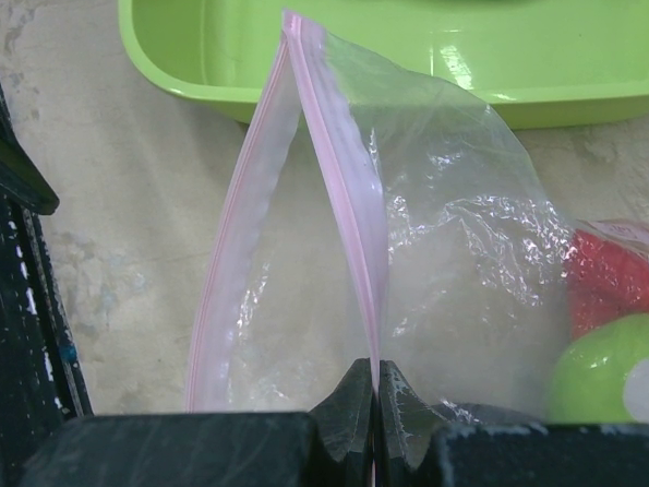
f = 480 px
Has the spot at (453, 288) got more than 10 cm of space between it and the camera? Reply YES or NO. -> YES
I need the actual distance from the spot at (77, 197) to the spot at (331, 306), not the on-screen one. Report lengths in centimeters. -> 19.5 cm
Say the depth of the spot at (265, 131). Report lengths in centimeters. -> 16.9 cm
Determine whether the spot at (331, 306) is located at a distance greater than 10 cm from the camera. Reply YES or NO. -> YES
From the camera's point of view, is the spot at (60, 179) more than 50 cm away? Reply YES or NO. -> NO
